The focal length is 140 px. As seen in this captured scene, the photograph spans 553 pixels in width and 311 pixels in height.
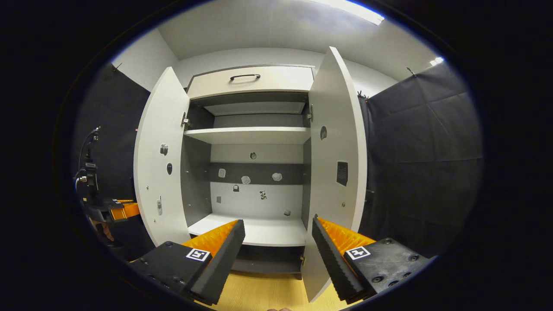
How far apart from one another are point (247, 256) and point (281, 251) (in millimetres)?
206

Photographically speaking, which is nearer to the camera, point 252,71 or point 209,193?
point 252,71

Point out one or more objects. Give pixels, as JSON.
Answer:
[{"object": "shoe cabinet", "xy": [252, 142]}, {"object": "wooden floor", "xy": [259, 293]}, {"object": "black booth wall", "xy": [423, 164]}]

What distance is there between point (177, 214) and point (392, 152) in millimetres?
1378

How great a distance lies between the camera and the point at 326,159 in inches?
12.32

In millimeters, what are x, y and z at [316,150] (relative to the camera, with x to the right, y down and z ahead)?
(121, -28, 418)

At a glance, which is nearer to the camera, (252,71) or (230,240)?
(230,240)

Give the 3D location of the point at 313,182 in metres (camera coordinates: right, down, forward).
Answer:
(0.119, 0.090, 0.441)

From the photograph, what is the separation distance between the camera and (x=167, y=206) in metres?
0.350

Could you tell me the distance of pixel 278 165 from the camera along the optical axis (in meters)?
0.800

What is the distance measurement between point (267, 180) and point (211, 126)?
1.682ft

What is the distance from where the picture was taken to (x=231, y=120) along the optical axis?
802mm

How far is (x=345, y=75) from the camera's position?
0.181m

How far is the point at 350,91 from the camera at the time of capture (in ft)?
0.580

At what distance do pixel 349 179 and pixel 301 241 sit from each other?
0.444 metres

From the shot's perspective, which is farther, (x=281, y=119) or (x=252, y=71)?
(x=281, y=119)

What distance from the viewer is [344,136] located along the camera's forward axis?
0.215 m

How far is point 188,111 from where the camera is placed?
49.0 cm
